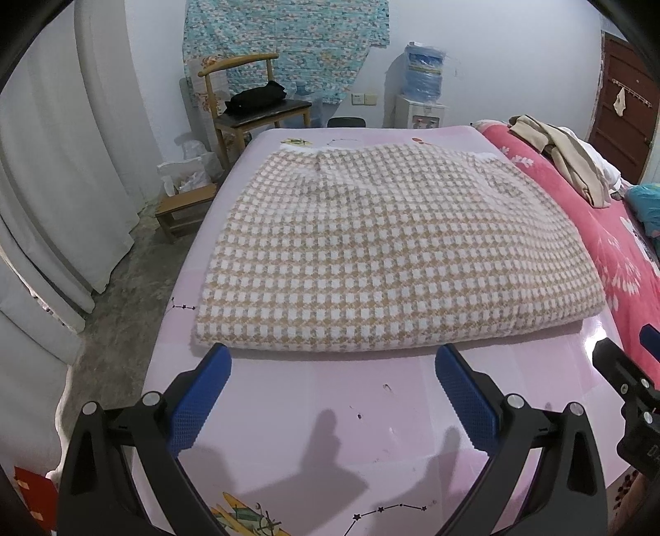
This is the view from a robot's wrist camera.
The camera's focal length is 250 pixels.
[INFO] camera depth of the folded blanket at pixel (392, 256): 20.7 centimetres
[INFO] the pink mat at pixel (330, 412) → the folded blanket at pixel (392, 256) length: 13.6 centimetres
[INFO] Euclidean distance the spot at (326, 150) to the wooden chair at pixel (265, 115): 82.3 centimetres
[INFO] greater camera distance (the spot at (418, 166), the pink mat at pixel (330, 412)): the spot at (418, 166)
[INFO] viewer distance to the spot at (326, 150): 31.8 centimetres
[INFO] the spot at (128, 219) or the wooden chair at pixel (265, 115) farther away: the spot at (128, 219)
